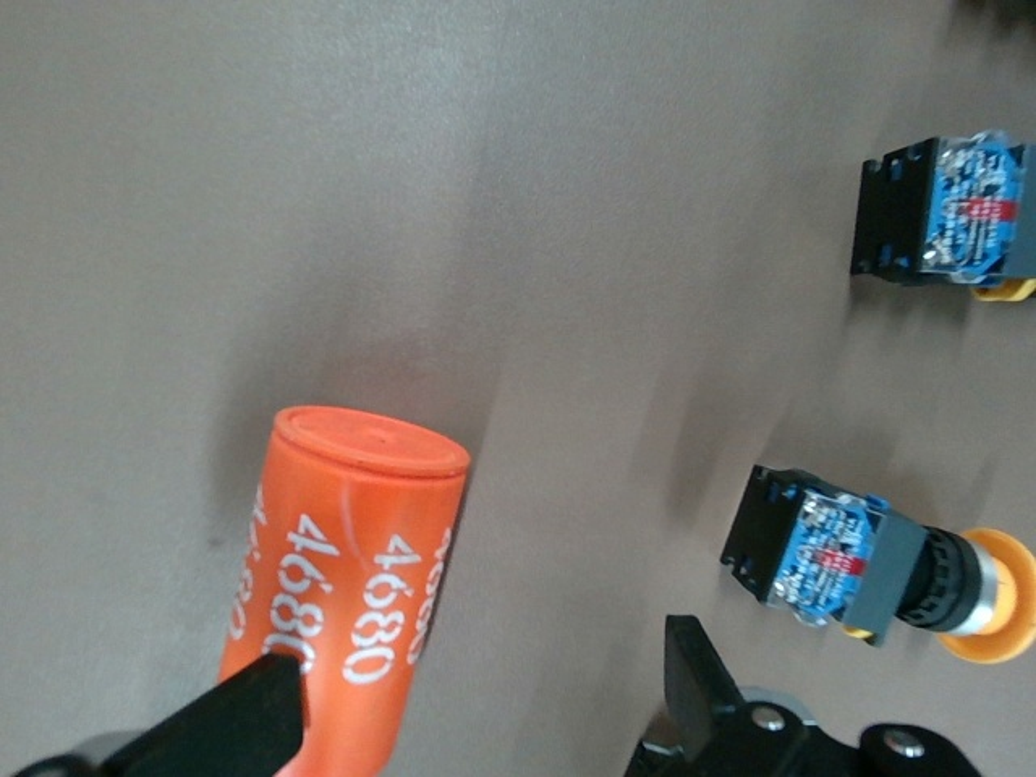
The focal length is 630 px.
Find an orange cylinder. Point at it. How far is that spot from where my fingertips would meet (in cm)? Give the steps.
Where the fingertips would meet: at (483, 632), depth ≈ 16.4 cm
Orange cylinder: at (358, 501), depth ≈ 12.4 cm
Ahead = object depth − fingertip depth = 12.4 − 16.4 = -4.0 cm
Right of the fingertips ≈ -2.2 cm
Down from the fingertips ≈ -4.1 cm
Straight-line distance = √(ahead² + right² + down²) = √((-4.0)² + (-2.2)² + (-4.1)²) = 6.1 cm
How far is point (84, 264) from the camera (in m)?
0.154
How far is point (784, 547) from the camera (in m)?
0.164
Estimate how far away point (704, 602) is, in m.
0.192
